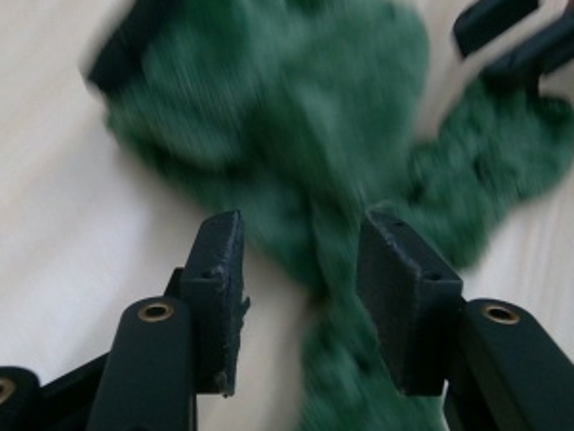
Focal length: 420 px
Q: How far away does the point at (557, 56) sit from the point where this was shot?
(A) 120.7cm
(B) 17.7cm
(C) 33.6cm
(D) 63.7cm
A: B
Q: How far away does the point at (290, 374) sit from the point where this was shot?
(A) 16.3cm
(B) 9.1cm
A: A
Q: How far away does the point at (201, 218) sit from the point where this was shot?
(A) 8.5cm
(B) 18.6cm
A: B
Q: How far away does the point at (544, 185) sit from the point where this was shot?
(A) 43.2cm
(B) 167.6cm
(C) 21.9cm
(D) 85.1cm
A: C
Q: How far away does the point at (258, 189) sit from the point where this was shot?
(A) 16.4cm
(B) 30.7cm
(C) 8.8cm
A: A
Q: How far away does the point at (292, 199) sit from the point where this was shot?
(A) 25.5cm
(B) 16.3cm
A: B
